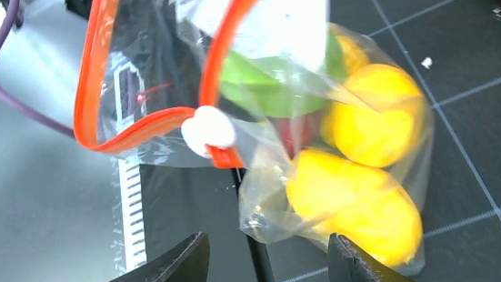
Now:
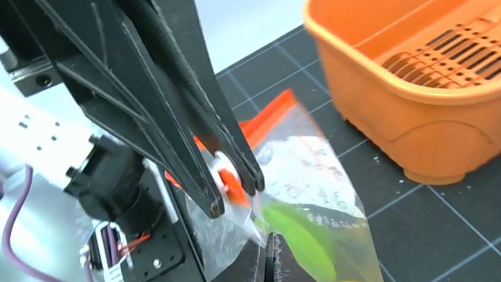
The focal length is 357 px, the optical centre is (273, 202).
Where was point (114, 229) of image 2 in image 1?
[134, 74]
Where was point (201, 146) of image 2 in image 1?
out of view
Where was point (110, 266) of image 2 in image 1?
[125, 115]
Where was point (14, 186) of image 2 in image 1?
[34, 14]
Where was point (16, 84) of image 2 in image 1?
out of view
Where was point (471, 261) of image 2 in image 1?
out of view
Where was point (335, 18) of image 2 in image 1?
out of view
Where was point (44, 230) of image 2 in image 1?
[61, 68]
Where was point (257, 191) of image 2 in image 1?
moved
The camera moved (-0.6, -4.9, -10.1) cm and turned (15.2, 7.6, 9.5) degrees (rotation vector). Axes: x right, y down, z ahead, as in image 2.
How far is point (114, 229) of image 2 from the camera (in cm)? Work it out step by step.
In image 1: (134, 74)
Lens distortion: small
Corrected for the turn = (134, 74) rotated by (-15.2, -7.6, -9.5) degrees = (73, 197)
Disparity in x = 73 − 114 = -41 px
Pixels from centre = 73 − 273 = -200 px
Depth = (focal length × move right − pixels from centre × move ahead) ÷ disparity = (357 × (-0.6) − (-200) × (-10.1)) ÷ (-41) = (-214.2 − 2020) ÷ (-41) = -2234.2 ÷ (-41) = 54.5 cm
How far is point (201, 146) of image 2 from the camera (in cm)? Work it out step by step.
In image 1: out of view, so can't triangulate
Depth by eye ≈ 13.4 cm
